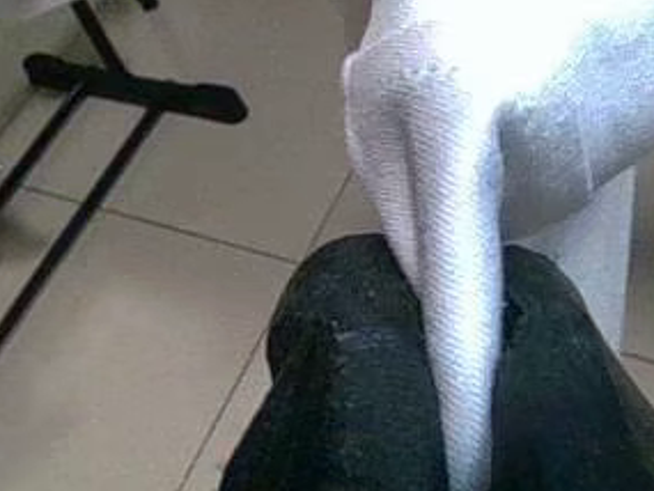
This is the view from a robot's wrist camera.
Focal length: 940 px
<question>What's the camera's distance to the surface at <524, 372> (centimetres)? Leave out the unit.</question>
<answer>6.6</answer>
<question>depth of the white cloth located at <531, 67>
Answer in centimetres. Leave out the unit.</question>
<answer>7.5</answer>
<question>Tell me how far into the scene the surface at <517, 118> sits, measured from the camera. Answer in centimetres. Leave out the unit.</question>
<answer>7.5</answer>
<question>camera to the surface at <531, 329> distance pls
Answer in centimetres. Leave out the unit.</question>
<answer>7.0</answer>
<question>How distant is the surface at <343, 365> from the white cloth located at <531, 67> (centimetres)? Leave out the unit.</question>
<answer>3.0</answer>
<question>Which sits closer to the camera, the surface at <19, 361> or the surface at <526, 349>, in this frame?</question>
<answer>surface at <526, 349></answer>
